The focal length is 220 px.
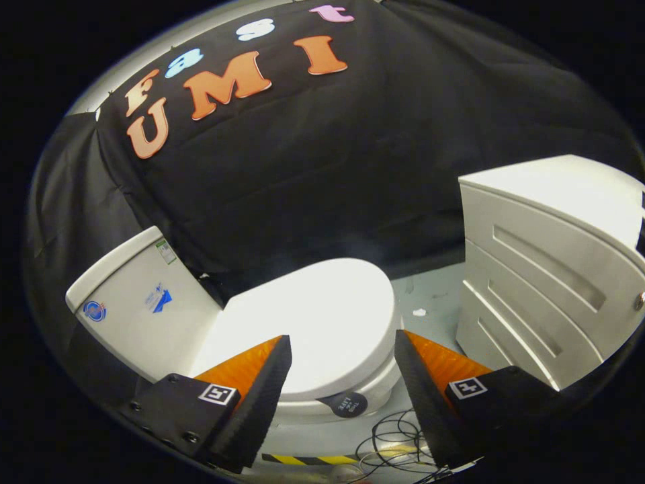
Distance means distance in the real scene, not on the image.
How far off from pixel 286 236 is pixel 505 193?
3.196ft

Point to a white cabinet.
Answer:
[543,269]

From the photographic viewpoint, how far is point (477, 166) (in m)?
0.821

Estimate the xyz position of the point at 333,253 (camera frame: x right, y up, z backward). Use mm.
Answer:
(57, -65, -1135)

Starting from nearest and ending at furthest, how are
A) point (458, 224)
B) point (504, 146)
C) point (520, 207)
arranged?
point (520, 207)
point (504, 146)
point (458, 224)

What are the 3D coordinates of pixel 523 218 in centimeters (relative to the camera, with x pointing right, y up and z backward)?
(24.8, 3.8, -18.7)

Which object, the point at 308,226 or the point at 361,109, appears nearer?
the point at 361,109

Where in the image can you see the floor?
[433,296]

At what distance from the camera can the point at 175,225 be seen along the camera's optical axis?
1.068 metres

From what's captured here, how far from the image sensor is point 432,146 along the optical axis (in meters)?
0.810

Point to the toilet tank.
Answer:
(140, 309)

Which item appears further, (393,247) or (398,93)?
(393,247)

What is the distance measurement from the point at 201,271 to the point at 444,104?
1.722m

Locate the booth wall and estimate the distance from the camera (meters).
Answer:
[335, 168], 0.894 meters

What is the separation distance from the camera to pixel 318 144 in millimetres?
841

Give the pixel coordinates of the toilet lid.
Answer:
(315, 323)

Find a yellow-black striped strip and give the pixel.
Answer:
(308, 460)

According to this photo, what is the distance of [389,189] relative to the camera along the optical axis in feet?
3.075

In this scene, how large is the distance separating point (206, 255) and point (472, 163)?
1.539m

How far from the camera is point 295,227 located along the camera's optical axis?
1.056 m

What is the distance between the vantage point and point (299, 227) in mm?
1055

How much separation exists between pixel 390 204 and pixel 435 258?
474 mm

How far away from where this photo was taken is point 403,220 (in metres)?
1.013
